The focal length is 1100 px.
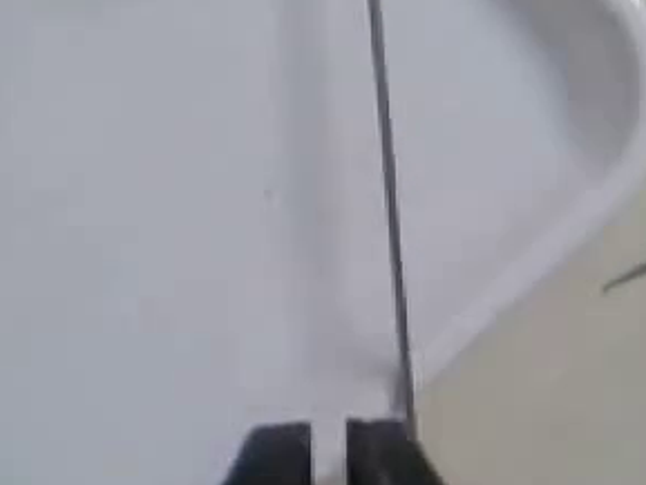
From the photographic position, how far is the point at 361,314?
0.767 feet

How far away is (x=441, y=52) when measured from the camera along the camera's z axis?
228mm

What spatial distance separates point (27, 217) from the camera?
223 mm

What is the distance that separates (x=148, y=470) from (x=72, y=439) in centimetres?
1.7

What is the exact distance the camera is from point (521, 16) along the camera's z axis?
22.9 centimetres

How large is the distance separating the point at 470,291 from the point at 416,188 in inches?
0.98

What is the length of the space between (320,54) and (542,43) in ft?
0.153

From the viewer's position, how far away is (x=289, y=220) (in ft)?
0.752

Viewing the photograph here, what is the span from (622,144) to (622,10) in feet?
0.090

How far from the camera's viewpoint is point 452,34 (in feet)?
0.748

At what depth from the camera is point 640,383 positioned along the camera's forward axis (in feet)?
0.803

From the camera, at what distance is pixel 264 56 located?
0.224m

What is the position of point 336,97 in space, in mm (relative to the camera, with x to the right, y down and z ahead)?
(3, -30, 227)

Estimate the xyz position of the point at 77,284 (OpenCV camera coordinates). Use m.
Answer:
(-0.051, 0.009, 0.226)

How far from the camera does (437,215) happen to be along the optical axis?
0.233 metres

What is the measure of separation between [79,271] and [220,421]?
43 millimetres

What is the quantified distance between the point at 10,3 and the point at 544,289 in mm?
126

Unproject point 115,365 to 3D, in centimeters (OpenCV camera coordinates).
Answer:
(-4.3, 2.6, 22.9)
